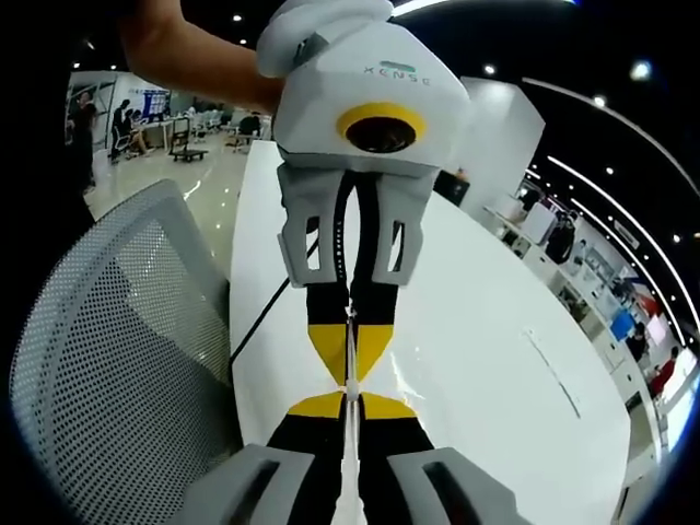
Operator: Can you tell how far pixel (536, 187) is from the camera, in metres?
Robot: Roughly 3.570 m.
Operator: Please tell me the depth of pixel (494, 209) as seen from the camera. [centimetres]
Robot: Approximately 214.7 cm.
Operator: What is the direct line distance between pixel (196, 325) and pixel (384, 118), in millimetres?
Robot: Straight line: 262 mm.
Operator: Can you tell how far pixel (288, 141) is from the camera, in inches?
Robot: Approximately 3.2 in.
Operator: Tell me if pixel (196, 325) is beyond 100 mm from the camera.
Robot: Yes
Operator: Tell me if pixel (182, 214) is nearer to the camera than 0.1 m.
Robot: No
